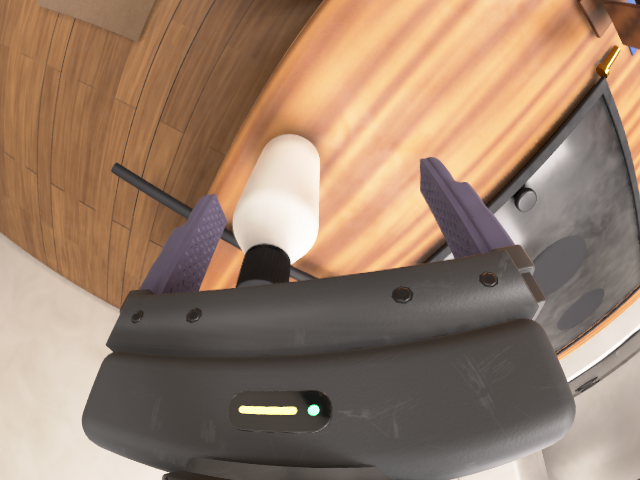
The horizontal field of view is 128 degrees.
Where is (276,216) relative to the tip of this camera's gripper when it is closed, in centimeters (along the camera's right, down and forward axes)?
(-2.8, 1.1, 4.1)

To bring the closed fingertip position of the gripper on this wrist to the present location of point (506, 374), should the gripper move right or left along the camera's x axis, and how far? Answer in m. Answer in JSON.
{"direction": "right", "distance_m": 0.034}

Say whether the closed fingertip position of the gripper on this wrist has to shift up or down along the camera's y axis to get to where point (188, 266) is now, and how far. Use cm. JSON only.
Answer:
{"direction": "down", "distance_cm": 3.8}

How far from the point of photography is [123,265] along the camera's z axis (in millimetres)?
1687

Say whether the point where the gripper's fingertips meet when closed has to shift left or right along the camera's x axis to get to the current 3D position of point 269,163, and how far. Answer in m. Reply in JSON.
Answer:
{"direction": "left", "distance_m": 0.041}

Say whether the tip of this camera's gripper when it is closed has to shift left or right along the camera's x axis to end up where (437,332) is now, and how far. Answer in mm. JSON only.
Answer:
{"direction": "right", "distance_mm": 25}

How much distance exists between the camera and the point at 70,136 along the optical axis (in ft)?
3.55

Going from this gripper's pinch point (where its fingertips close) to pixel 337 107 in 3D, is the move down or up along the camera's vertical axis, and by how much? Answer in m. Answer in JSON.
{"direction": "up", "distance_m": 0.114}

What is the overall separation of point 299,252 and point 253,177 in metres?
0.08

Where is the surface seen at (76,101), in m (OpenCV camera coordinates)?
(-1.240, -0.706, 0.968)

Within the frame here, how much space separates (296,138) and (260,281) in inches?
7.29

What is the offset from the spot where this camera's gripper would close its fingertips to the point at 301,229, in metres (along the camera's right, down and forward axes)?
(-0.011, 0.019, 0.049)

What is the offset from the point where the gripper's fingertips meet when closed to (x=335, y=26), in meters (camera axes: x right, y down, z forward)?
(0.017, -0.182, 0.076)

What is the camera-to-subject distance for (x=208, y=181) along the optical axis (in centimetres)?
130.4

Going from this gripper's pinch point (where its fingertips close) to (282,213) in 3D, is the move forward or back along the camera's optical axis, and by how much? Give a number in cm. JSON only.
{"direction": "forward", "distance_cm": 4.3}

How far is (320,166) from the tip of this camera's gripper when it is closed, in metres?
0.19

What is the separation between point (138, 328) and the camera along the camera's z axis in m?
0.07

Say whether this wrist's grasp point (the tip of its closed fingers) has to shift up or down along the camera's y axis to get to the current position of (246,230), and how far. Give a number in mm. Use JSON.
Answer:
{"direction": "down", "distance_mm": 20}

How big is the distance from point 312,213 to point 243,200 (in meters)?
0.05

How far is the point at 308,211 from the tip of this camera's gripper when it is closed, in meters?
0.06
